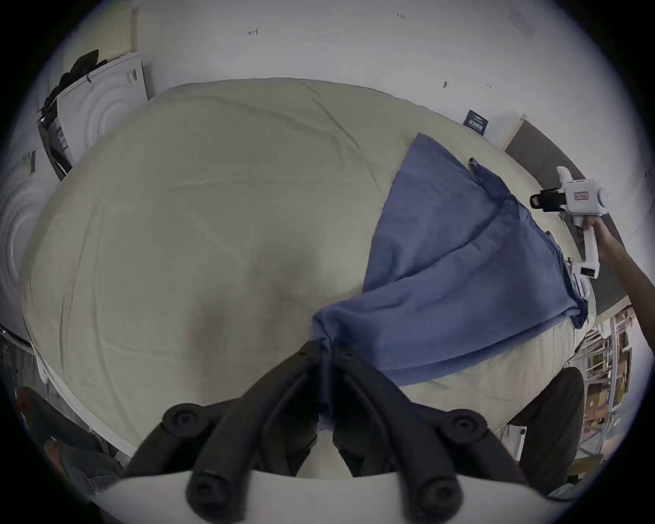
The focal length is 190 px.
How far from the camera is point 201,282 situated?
124 mm

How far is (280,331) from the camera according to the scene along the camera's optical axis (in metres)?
0.120

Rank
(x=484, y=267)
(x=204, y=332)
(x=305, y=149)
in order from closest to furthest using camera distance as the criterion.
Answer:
(x=204, y=332), (x=484, y=267), (x=305, y=149)

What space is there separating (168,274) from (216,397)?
3.95 inches

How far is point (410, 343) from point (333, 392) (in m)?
0.072

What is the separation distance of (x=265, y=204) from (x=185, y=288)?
0.330 ft

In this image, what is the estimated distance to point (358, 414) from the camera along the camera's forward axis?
0.201 feet

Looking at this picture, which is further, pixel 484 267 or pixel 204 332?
pixel 484 267

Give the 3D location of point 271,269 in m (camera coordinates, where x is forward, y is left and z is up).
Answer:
(0.139, 0.042, -0.005)

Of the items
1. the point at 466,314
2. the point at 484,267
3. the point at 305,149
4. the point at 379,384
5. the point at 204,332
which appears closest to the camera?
the point at 379,384

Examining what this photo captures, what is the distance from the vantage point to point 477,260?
0.173 metres

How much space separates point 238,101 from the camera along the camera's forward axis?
30.9 cm

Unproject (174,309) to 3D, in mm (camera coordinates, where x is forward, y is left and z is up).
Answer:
(110, 112, -34)

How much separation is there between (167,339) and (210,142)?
10.32 inches

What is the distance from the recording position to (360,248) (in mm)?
161

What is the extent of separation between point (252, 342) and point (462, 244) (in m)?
0.223

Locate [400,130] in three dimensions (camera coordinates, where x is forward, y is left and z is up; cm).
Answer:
(33.3, -15.5, 28.5)

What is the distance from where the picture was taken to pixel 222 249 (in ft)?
0.459

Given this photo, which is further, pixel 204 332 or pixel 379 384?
pixel 204 332

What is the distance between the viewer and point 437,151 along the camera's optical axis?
11.32 inches

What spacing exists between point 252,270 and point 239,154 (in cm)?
16.3

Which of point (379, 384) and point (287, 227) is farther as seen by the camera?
point (287, 227)

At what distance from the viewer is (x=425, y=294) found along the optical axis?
5.70 inches
